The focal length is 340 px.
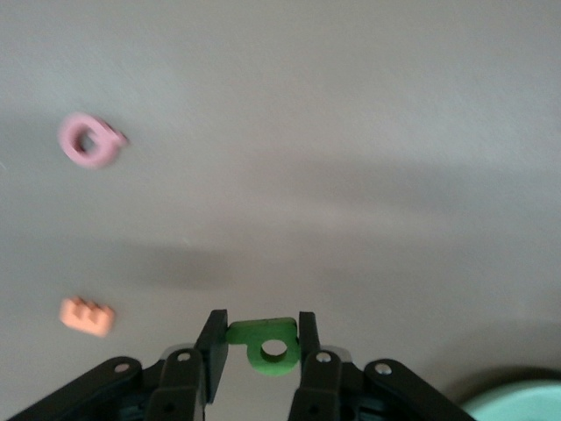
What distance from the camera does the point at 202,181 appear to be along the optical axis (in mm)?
239

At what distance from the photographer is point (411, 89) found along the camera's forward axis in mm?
230

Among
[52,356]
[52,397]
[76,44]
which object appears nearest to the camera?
[52,397]

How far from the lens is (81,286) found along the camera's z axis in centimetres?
25.3

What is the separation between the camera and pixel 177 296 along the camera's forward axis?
0.257 metres

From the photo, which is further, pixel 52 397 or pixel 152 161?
pixel 152 161

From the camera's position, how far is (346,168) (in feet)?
0.788

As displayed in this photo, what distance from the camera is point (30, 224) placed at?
0.793 ft

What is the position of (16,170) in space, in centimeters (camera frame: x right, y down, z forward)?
(-18.5, -3.0, 23.3)

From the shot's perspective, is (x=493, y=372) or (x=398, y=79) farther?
(x=493, y=372)

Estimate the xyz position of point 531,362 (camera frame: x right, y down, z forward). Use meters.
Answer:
(0.205, 0.123, 0.279)

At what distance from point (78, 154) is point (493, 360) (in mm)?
353

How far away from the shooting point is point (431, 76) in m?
0.228

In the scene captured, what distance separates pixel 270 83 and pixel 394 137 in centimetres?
9.3

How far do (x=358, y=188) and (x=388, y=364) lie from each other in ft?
0.496

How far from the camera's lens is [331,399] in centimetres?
8.9

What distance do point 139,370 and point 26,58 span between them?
8.70 inches

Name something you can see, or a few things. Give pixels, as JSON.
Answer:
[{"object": "green letter", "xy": [267, 340]}]
